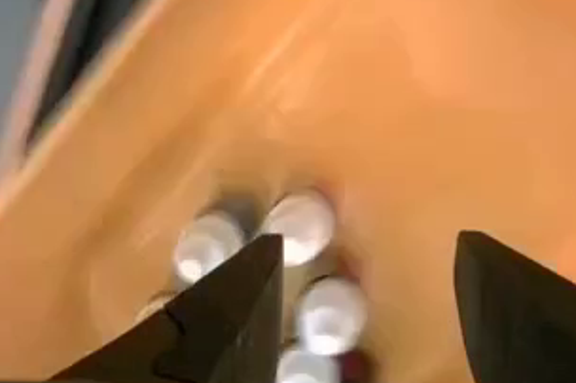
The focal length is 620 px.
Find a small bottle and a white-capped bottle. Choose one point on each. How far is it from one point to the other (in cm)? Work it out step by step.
Small bottle: pixel (300, 218), depth ≈ 18.1 cm
White-capped bottle: pixel (307, 372), depth ≈ 17.1 cm
Gap in the image plane ≈ 4.2 cm
Depth gap = 18.1 − 17.1 = 1.0 cm
Straight-line distance = √(gap in the image plane² + depth gap²) = √(4.2² + 1.0²) = 4.3 cm
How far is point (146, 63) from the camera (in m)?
0.158
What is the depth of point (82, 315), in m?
0.204
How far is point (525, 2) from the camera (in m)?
0.189
